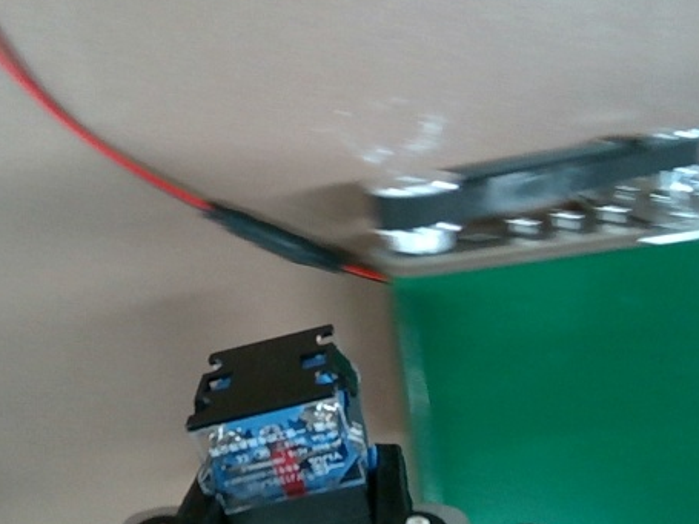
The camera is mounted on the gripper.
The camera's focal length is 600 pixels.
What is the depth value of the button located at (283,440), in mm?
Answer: Around 123 millimeters.
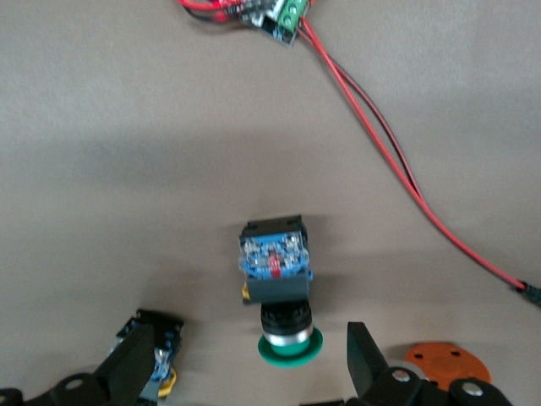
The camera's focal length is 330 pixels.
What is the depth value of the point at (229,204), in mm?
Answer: Around 191 millimeters.
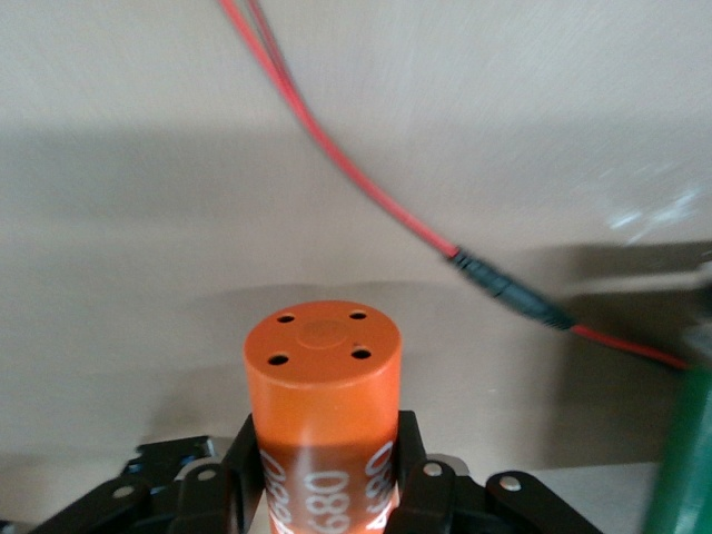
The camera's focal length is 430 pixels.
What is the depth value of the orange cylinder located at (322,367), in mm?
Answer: Around 114 millimeters.
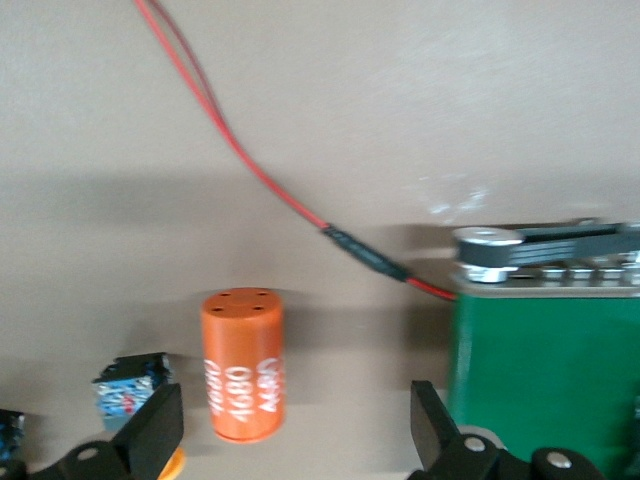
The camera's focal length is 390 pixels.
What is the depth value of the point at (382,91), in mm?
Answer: Around 215 millimeters.
